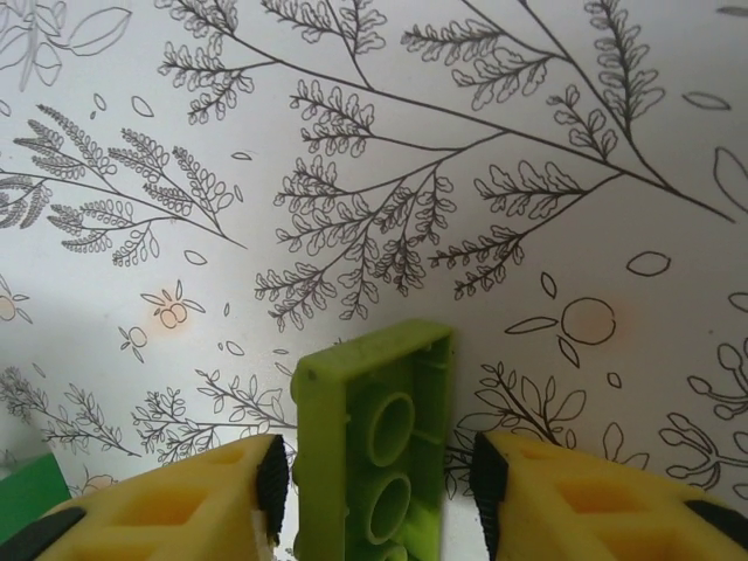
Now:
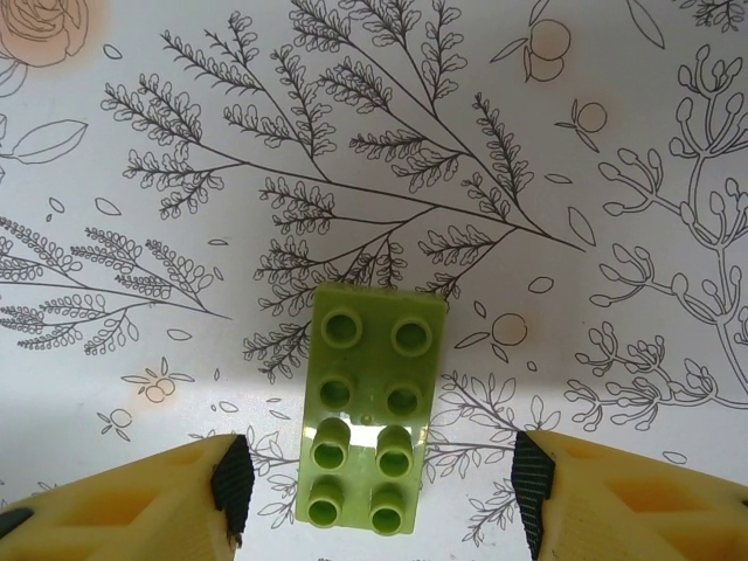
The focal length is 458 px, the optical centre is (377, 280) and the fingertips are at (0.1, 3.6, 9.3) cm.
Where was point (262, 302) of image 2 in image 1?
[280, 233]
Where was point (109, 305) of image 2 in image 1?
[136, 215]
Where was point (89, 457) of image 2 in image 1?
[110, 371]
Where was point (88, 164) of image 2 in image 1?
[129, 57]
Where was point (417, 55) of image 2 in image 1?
out of view
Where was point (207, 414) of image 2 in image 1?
[214, 351]
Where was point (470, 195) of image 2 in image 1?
[557, 119]
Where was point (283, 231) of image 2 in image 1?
[311, 150]
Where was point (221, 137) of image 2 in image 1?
[256, 28]
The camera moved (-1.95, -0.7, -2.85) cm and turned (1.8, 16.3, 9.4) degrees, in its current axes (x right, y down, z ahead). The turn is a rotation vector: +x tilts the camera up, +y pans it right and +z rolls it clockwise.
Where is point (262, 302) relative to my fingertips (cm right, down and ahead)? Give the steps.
Match in image 1: (280, 233)
Lens distortion: small
With the camera's turn undone = (280, 233) rotated by (-1.8, -16.3, -9.4) degrees = (126, 273)
Disparity in x = 126 − 262 = -136 px
Pixels from centre = 126 − 377 = -251 px
Depth = (focal length × move right − pixels from centre × move ahead) ÷ disparity = (458 × (-1.95) − (-251) × (-2.85)) ÷ (-136) = (-893.1 − 715.35) ÷ (-136) = -1608.45 ÷ (-136) = 11.8 cm
Right of the camera = (x − centre x) × depth ÷ focal length = (262 − 377) × 11.8 ÷ 458 = -3.0 cm
Down from the camera = (y − centre y) × depth ÷ focal length = (302 − 280) × 11.8 ÷ 458 = 0.6 cm
Offset = (right, down, depth) − fingertips = (-3.0, 0.6, 11.8) − (0.1, 3.6, 9.3) = (-3.1, -3.0, 2.5) cm
Between the fingers? no
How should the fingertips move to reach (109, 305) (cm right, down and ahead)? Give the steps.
Match in image 1: (136, 215)
Lens distortion: small
With the camera's turn undone = (136, 215) rotated by (-1.8, -16.3, -9.4) degrees = (-73, 278)
Disparity in x = -73 − 109 = -182 px
Pixels from centre = -73 − 377 = -450 px
Depth = (focal length × move right − pixels from centre × move ahead) ÷ disparity = (458 × (-1.95) − (-450) × (-2.85)) ÷ (-182) = (-893.1 − 1282.5) ÷ (-182) = -2175.6 ÷ (-182) = 12.0 cm
Right of the camera = (x − centre x) × depth ÷ focal length = (109 − 377) × 12.0 ÷ 458 = -7.0 cm
Down from the camera = (y − centre y) × depth ÷ focal length = (305 − 280) × 12.0 ÷ 458 = 0.7 cm
Offset = (right, down, depth) − fingertips = (-7.0, 0.7, 12.0) − (0.1, 3.6, 9.3) = (-7.1, -2.9, 2.7) cm
Between the fingers? no
